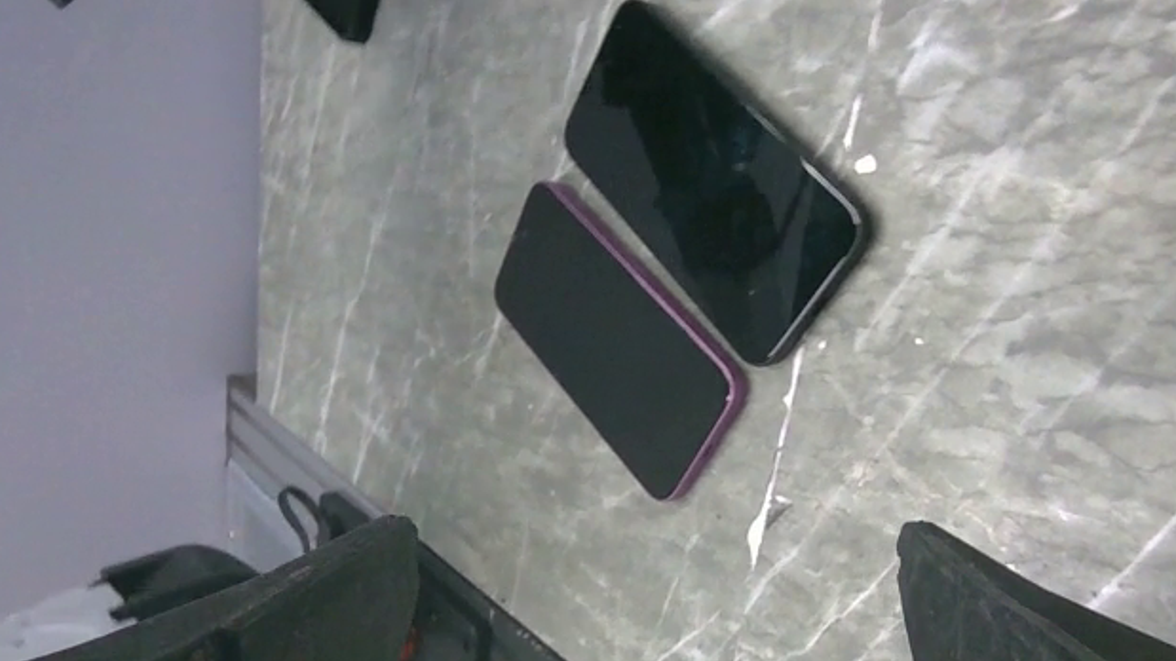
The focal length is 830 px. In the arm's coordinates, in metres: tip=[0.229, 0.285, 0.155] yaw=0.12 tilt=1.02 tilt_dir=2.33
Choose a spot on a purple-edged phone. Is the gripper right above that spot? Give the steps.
Purple-edged phone: at (627, 352)
Where the gripper would land: (999, 455)
Gap right in the image ≈ -0.155 m
Gap up in the image ≈ 0.029 m
Image right, in the arm's axes = (cos(yaw), sin(yaw)) = (cos(0.12), sin(0.12)) = (0.993, 0.120)
Image up, in the arm's axes = (-sin(yaw), cos(yaw)) = (-0.120, 0.993)
Move = gap right × image right + gap up × image up = -0.155 × (0.993, 0.120) + 0.029 × (-0.120, 0.993) = (-0.157, 0.010) m
Target = tip + move = (0.229, 0.285) + (-0.157, 0.010) = (0.072, 0.295) m
Distance to move = √((-0.157)² + 0.010²) = 0.157 m
Lined up (within 0.02 m)? 0.157 ≥ 0.02, so no
